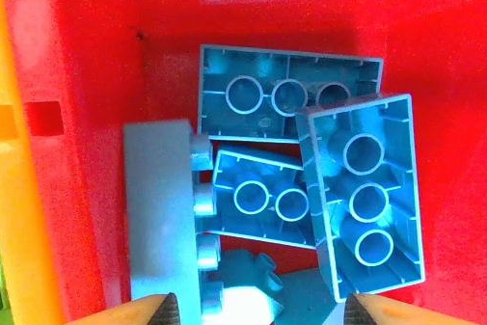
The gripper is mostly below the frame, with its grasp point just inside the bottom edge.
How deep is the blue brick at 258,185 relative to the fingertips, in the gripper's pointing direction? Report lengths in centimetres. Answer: 5.5 cm
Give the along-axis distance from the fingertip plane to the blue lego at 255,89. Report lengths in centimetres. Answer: 6.0 cm
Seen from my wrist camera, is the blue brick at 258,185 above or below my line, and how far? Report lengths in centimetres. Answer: 0.7 cm up
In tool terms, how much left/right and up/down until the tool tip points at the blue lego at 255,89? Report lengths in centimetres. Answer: 0.2 cm to the left / 4.2 cm up
